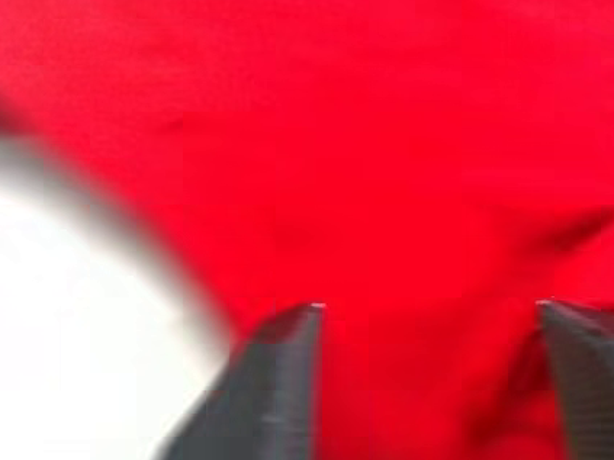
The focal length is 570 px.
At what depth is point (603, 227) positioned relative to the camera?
0.136m

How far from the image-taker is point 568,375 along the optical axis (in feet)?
0.266

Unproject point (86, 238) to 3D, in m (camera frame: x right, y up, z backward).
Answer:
(-0.052, -0.002, -0.142)

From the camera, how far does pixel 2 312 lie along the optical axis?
5.29 inches

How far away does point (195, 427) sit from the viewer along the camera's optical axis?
66mm

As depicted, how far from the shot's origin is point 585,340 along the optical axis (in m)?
0.074

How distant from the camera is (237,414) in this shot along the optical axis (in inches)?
2.60

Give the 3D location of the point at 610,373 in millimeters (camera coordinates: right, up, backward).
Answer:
(37, -18, -65)

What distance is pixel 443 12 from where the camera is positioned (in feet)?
0.661

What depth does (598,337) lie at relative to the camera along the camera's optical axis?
0.236 ft

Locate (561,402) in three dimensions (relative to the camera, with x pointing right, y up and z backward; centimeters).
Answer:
(4.1, -2.8, -8.7)

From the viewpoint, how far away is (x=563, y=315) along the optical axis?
85 millimetres
